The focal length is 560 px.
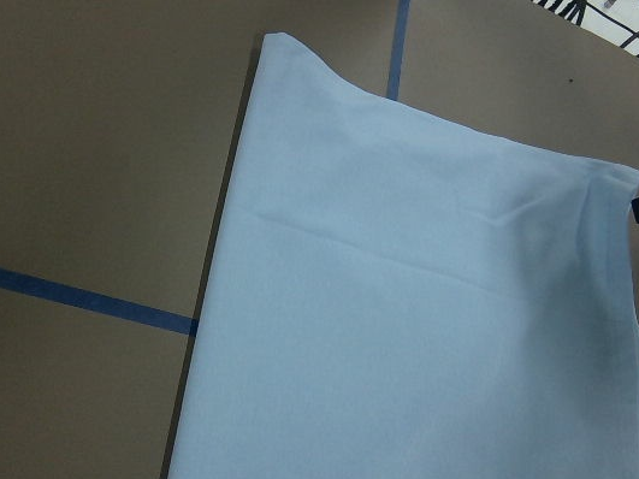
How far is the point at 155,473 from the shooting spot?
0.285 m

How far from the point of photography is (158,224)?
33.0cm

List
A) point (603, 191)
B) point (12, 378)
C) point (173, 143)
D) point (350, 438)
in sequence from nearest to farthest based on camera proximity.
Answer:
point (12, 378) < point (350, 438) < point (173, 143) < point (603, 191)

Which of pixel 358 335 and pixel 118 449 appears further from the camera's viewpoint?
pixel 358 335

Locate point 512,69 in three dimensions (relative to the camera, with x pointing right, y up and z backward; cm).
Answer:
(17.3, 15.3, -51.3)

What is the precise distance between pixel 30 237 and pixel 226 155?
12.8cm

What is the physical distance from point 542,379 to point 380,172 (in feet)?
0.616

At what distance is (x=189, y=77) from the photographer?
375mm

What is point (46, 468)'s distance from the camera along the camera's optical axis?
0.266 m

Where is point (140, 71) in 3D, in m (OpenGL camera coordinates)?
(-0.116, 0.108, -0.361)

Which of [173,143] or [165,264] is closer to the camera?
[165,264]

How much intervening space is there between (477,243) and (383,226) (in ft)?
0.268

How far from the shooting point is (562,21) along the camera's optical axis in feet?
1.865

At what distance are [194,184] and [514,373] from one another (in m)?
0.254

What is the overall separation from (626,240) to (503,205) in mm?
131

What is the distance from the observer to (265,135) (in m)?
0.381

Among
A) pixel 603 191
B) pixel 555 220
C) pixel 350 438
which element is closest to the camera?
pixel 350 438

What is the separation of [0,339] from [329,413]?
0.183m

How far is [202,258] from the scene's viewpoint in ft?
1.097

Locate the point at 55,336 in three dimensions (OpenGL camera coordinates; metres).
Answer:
(-0.138, -0.051, -0.288)

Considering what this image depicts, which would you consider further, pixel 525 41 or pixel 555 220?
pixel 525 41

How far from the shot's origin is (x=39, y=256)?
29.9 cm

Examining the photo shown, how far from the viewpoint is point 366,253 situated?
1.245 ft
